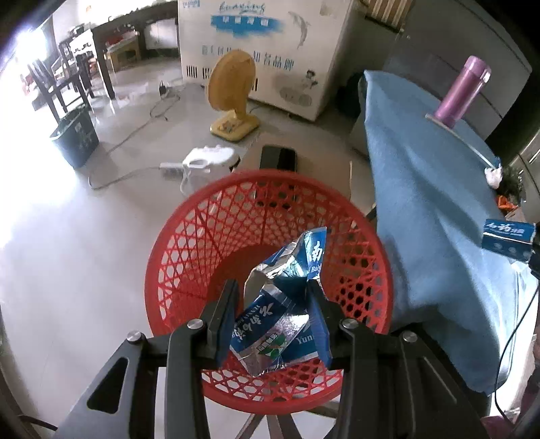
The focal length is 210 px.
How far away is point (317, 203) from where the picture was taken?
231 mm

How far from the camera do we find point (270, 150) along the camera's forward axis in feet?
1.285

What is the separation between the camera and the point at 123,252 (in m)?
0.674

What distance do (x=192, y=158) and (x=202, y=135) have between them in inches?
15.82

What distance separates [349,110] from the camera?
115.5 centimetres

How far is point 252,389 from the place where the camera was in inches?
5.93

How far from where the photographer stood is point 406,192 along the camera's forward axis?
0.615ft

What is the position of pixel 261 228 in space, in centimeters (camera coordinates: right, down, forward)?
(-1.3, -0.5, 28.2)

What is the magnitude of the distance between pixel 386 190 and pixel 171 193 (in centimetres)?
82.2

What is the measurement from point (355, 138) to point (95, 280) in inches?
56.03

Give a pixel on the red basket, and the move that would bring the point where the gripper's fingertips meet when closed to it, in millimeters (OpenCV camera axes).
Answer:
(189, 243), offset (-89, -21, 88)

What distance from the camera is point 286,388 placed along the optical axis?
15.3 cm

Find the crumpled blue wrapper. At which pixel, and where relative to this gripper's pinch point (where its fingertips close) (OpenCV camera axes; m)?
(282, 312), offset (0.007, 0.010, -0.023)

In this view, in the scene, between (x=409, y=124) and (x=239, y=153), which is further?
(x=239, y=153)

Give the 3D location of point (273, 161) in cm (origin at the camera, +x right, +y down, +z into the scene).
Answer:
(0.6, -13.1, 37.8)

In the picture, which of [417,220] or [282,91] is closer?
[417,220]

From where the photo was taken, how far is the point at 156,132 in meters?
0.960

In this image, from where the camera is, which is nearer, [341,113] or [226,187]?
[226,187]

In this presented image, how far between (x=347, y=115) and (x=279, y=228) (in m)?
1.314
